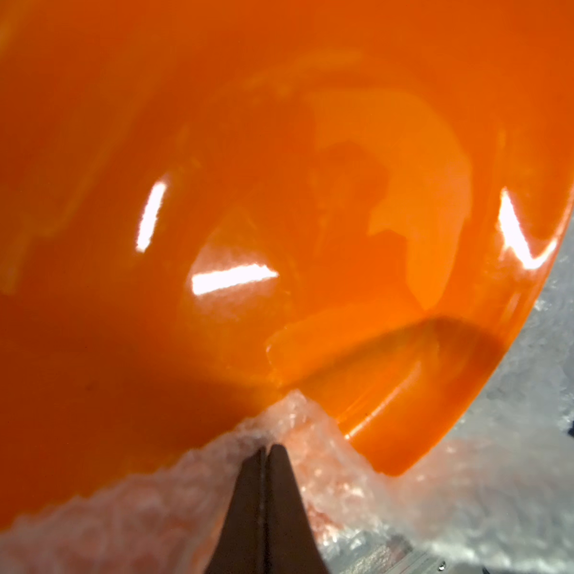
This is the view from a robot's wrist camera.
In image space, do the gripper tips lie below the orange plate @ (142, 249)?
Yes
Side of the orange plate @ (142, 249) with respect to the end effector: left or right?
Left
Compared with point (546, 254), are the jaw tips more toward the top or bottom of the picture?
Bottom
